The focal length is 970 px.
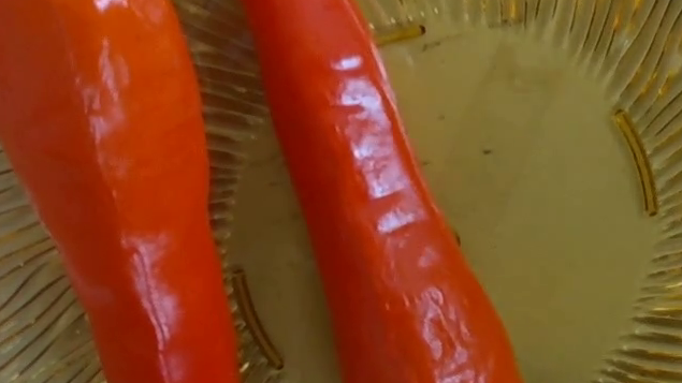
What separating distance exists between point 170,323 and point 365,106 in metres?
0.058

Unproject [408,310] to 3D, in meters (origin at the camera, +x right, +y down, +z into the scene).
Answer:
(0.014, 0.024, 0.194)

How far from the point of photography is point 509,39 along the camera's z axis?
0.744 feet

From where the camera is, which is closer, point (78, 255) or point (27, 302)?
point (78, 255)

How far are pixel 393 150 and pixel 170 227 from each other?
4.8 centimetres

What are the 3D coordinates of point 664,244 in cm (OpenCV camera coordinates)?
(7.7, 1.3, 23.7)

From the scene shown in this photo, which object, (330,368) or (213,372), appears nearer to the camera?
(213,372)

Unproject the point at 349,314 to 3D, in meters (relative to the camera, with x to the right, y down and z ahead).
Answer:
(0.002, 0.026, 0.201)

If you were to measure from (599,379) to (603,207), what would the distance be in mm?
43

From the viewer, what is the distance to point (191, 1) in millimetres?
210

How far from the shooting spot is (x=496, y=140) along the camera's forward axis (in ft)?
0.758

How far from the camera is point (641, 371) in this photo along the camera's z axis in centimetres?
24.1

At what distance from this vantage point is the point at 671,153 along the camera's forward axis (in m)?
0.234

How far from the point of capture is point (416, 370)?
0.194 meters

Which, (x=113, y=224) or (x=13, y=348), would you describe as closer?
(x=113, y=224)

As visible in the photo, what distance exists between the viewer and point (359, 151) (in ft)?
0.639

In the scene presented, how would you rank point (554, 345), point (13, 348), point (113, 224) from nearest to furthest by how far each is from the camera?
1. point (113, 224)
2. point (13, 348)
3. point (554, 345)

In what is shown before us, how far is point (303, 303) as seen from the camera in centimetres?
22.8

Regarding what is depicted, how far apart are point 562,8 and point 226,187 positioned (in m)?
0.086

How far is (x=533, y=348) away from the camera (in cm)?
23.9

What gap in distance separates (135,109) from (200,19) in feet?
0.152

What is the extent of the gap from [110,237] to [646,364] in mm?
138

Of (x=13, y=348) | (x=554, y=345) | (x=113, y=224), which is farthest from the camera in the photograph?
(x=554, y=345)
